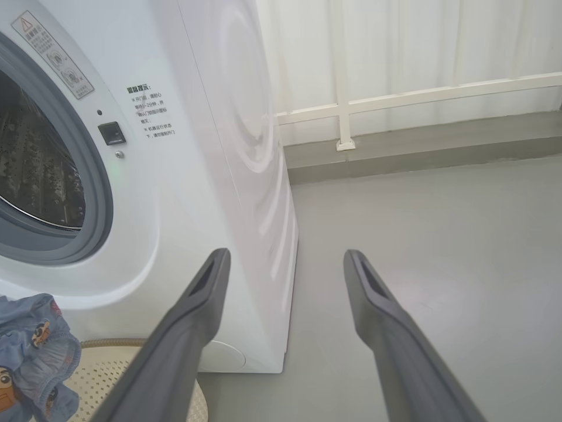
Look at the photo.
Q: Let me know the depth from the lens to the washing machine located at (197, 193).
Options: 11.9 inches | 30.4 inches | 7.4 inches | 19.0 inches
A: 11.9 inches
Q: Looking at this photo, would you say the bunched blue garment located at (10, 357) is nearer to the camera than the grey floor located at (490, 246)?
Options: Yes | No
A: Yes
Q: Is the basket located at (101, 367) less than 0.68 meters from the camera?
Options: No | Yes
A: Yes
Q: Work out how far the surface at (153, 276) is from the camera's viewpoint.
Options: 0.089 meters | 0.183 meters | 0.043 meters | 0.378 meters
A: 0.378 meters
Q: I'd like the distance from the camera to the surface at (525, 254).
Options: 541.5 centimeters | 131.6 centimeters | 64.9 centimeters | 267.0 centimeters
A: 64.9 centimeters
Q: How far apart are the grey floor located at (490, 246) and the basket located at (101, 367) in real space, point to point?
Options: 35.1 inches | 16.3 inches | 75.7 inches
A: 35.1 inches
